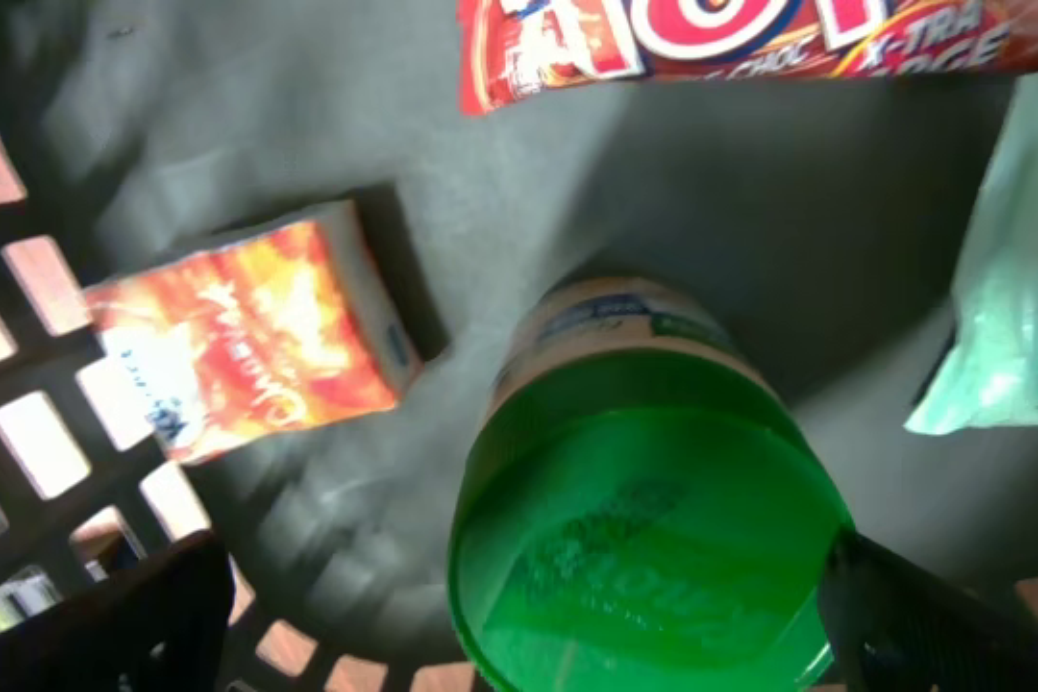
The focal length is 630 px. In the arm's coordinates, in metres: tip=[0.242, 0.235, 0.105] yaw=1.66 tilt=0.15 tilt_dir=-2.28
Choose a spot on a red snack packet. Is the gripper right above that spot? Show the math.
Red snack packet: pixel (254, 335)
Going straight down, the gripper lands at: (515, 567)
Gap right in the picture ≈ -0.072 m
Gap up in the picture ≈ 0.013 m
Picture right, in the arm's axes = (cos(yaw), sin(yaw)) = (cos(1.66), sin(1.66)) = (-0.089, 0.996)
Picture up, in the arm's axes = (-sin(yaw), cos(yaw)) = (-0.996, -0.089)
Move = gap right × picture right + gap up × picture up = -0.072 × (-0.089, 0.996) + 0.013 × (-0.996, -0.089) = (-0.007, -0.073) m
Goal = tip + move = (0.242, 0.235) + (-0.007, -0.073) = (0.235, 0.162) m
Distance to move = √((-0.007)² + (-0.073)²) = 0.073 m
Lined up (within 0.02 m)? 0.073 ≥ 0.02, so no
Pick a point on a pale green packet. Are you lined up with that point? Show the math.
Pale green packet: pixel (1037, 366)
Going straight down, the gripper lands at: (515, 567)
Gap right in the picture ≈ 0.114 m
Gap up in the picture ≈ 0.013 m
Picture right, in the arm's axes = (cos(yaw), sin(yaw)) = (cos(1.66), sin(1.66)) = (-0.089, 0.996)
Picture up, in the arm's axes = (-sin(yaw), cos(yaw)) = (-0.996, -0.089)
Move = gap right × picture right + gap up × picture up = 0.114 × (-0.089, 0.996) + 0.013 × (-0.996, -0.089) = (-0.023, 0.112) m
Goal = tip + move = (0.242, 0.235) + (-0.023, 0.112) = (0.219, 0.347) m
Distance to move = √((-0.023)² + 0.112²) = 0.114 m
Lined up (within 0.02 m)? 0.114 ≥ 0.02, so no
